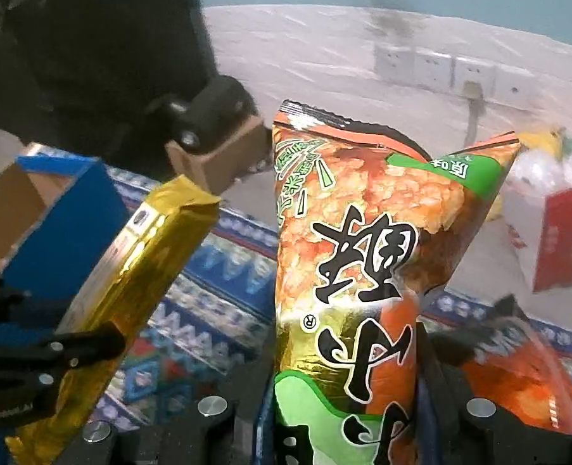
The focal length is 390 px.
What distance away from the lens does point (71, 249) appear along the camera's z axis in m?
0.323

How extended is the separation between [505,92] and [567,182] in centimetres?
23.7

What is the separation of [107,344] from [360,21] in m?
0.763

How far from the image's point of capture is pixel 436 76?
707 mm

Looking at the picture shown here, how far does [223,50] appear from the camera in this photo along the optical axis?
3.256 feet

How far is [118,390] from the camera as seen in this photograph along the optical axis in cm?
28.7

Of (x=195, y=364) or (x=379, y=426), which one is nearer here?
(x=379, y=426)

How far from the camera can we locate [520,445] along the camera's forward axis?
0.056 meters

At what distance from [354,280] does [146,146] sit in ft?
3.304

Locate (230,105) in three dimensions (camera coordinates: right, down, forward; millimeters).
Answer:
(-154, -333, 994)

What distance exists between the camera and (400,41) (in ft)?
2.293

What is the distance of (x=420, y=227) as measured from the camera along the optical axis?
87mm

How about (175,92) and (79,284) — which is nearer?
(79,284)

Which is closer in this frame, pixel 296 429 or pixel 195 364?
pixel 296 429

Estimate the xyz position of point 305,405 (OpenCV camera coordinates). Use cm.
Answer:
(0.4, 4.0, 8.4)

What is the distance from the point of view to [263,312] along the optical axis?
0.321 m

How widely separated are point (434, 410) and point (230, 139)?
38.81 inches

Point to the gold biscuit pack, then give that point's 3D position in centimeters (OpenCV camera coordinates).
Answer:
(129, 283), at (-8.8, 2.8, 20.4)
